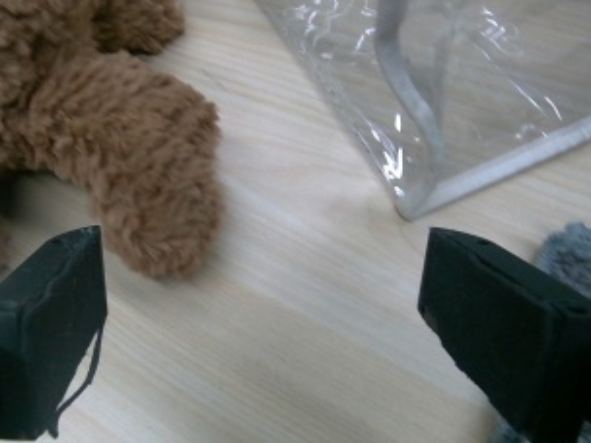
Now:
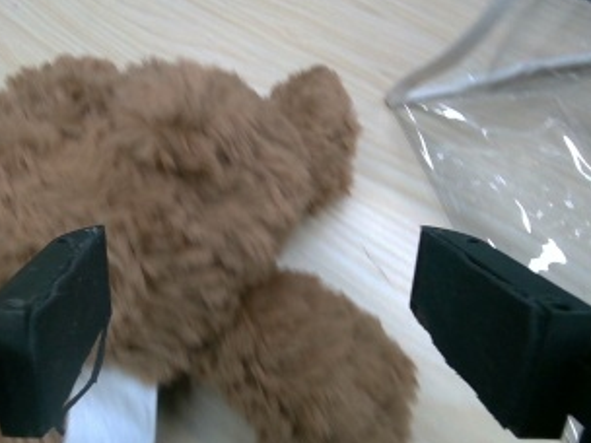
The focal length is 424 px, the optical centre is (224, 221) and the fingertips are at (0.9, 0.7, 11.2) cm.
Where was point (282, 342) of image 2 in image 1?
[82, 87]
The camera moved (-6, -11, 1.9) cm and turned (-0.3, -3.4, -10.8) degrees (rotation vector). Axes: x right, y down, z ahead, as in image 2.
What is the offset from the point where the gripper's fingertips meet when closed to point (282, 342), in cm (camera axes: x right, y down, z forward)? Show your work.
Match in image 1: (82, 87)
Lens distortion: small
Without the rotation = (82, 87) rotated by (0.3, 3.4, 10.8) degrees = (136, 65)
Parallax in y = 65 - 342 = -277 px
Pixels from centre = 65 - 221 = -156 px
Depth = (focal length * move down - pixels from centre * move ahead) / parallax = (424 * (-11) - (-156) * 1.9) / (-277) = (-4664 - (-296.4)) / (-277) = -4367.6 / (-277) = 15.8 cm
Right of the camera = (x - centre x) * depth / focal length = (282 - 224) * 15.8 / 424 = 2.2 cm
Down from the camera = (y - centre y) * depth / focal length = (342 - 221) * 15.8 / 424 = 4.5 cm
Offset = (right, down, depth) - fingertips = (2.2, 4.5, 15.8) - (0.9, 0.7, 11.2) = (1.3, 3.8, 4.6) cm
Between the fingers? no
